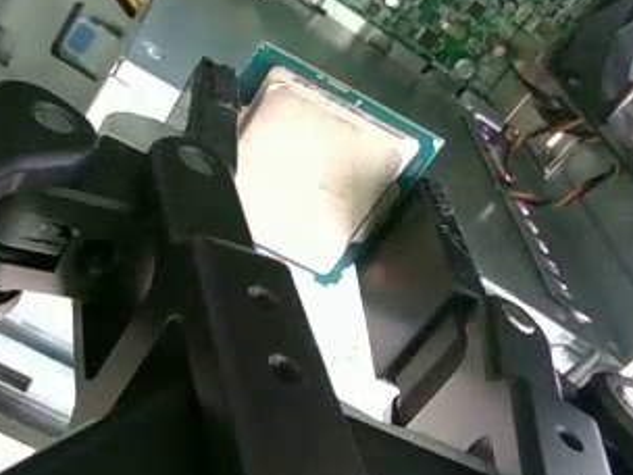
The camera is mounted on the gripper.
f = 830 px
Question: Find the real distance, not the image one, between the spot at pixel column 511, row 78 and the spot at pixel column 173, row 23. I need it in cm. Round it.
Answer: roughly 16 cm

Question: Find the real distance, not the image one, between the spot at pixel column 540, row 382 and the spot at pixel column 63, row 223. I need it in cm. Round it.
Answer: roughly 6 cm

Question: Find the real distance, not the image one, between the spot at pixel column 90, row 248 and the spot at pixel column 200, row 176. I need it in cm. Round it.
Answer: roughly 2 cm

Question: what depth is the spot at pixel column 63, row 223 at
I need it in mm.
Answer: It's 103 mm away.

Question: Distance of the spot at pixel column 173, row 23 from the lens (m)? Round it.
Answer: 0.21 m from the camera.

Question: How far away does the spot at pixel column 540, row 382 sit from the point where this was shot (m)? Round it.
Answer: The camera is 0.11 m from the spot at pixel column 540, row 382.

